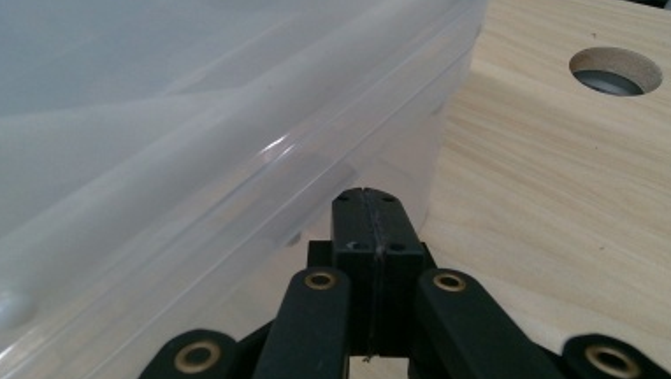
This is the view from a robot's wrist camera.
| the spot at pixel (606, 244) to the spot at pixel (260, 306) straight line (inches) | 6.2 |
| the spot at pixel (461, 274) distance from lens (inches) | 2.9 |
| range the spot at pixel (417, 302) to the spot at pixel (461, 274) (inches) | 0.4 |
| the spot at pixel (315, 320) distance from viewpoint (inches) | 2.4 |
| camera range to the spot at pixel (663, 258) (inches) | 6.5 |
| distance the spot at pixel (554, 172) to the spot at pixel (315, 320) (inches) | 7.1 |
